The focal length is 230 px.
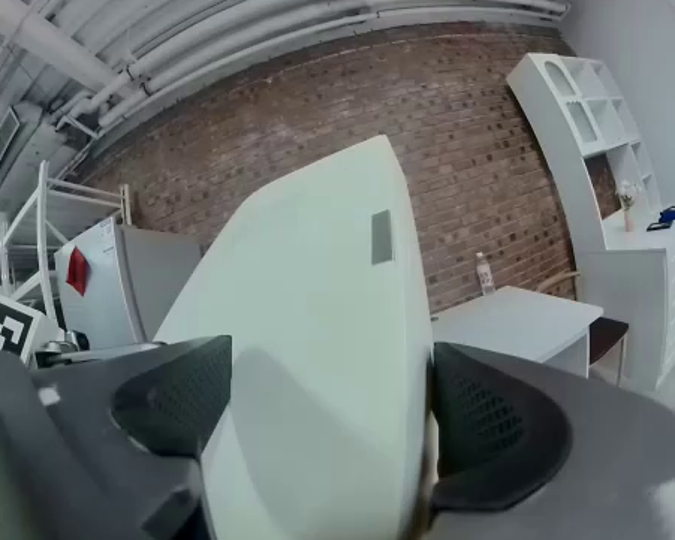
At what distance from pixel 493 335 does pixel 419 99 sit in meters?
1.273

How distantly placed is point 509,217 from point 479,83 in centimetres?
89.4

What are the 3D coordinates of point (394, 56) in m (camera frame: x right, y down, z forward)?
(0.379, -1.330, 1.028)

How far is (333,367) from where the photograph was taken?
84 mm

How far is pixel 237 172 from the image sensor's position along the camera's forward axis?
1.151m

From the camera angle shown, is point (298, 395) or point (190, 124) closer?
point (298, 395)

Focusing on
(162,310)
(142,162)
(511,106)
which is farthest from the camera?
(142,162)

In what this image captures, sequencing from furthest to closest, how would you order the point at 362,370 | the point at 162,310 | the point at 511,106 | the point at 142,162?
the point at 142,162 → the point at 511,106 → the point at 162,310 → the point at 362,370

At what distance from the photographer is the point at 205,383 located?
0.244 ft

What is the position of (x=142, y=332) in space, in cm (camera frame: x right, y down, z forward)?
(-72.1, 26.1, 68.7)

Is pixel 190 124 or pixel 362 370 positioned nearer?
pixel 362 370

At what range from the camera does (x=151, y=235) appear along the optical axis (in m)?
0.818

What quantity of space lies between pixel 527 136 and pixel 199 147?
2100 mm

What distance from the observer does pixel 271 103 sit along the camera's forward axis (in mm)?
1101

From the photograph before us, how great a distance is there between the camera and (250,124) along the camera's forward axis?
44.07 inches

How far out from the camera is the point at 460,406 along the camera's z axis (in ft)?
0.222

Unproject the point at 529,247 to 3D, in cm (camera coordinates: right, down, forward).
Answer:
(112.8, -9.6, 110.7)

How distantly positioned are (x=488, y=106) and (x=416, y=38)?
68.2 cm

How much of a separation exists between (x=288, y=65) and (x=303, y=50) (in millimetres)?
159

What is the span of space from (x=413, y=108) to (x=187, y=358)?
1.461 meters

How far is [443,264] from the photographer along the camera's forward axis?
114.2 cm

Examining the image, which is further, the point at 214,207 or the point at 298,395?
the point at 214,207

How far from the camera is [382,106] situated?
3.516 ft
